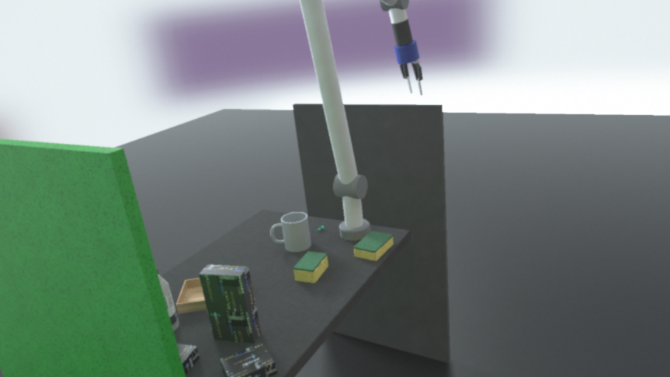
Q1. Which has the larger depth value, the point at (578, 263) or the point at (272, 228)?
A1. point at (578, 263)

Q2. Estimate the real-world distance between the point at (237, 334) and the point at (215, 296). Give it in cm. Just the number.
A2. 9.7

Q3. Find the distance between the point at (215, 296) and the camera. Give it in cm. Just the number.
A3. 101.2

